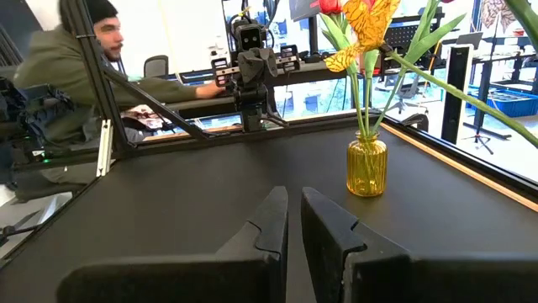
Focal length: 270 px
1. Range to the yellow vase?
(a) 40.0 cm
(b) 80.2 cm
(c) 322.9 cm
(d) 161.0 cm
a
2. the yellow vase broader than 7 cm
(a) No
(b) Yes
a
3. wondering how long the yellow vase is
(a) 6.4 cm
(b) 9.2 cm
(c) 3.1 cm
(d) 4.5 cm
b
